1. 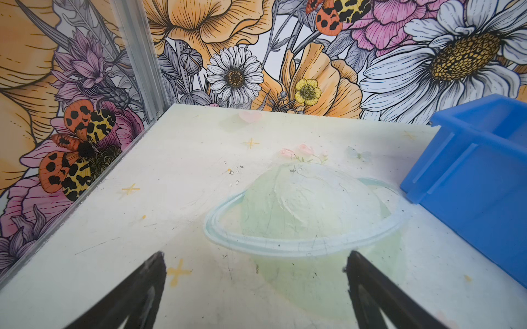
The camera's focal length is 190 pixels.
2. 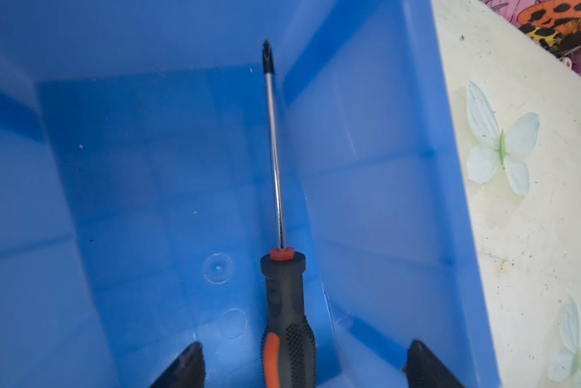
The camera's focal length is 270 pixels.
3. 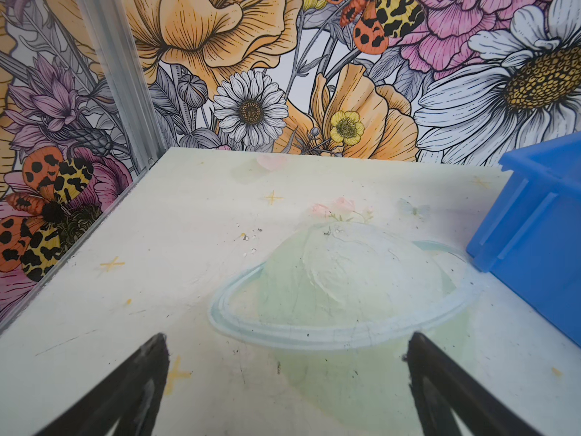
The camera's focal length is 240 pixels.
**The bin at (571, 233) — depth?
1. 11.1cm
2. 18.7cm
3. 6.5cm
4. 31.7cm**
2

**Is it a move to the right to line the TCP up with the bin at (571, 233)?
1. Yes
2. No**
1

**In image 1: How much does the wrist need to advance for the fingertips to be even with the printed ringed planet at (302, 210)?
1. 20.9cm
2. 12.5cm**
2

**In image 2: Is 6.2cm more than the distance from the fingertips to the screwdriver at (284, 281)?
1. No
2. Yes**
2

